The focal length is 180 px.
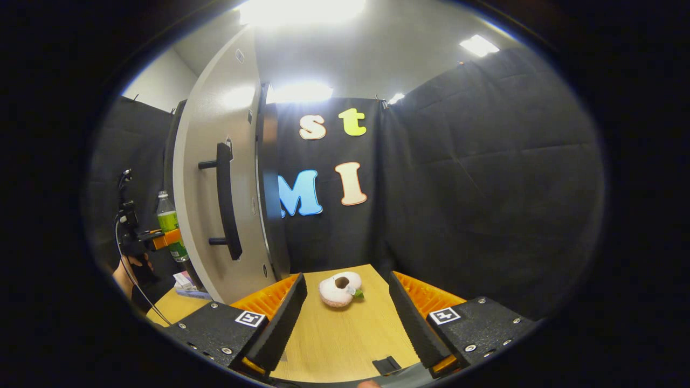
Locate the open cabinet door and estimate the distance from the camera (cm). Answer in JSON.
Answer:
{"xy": [207, 178], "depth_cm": 15.0}

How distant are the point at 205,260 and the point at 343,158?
37.50 inches

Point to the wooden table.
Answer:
(345, 339)

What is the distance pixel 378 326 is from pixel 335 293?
0.685 feet

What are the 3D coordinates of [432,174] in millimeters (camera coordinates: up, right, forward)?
(122, 393, 715)

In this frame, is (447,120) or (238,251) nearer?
(238,251)

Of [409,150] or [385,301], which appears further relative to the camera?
[409,150]

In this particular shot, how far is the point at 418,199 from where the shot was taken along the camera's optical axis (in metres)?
0.795

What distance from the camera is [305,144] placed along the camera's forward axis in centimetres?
97.4

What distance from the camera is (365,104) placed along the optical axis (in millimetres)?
1054

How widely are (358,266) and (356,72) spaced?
243.1 cm

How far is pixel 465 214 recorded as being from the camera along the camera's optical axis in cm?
56.7

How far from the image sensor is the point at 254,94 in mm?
324

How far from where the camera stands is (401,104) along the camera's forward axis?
0.840m

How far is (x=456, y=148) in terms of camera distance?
1.910 feet

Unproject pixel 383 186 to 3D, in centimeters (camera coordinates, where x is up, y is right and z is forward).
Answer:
(7.6, 22.0, 101.2)

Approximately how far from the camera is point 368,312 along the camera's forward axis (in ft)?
1.585

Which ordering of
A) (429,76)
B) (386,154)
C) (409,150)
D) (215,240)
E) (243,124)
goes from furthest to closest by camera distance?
(429,76)
(386,154)
(409,150)
(243,124)
(215,240)

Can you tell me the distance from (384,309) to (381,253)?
53.0 centimetres
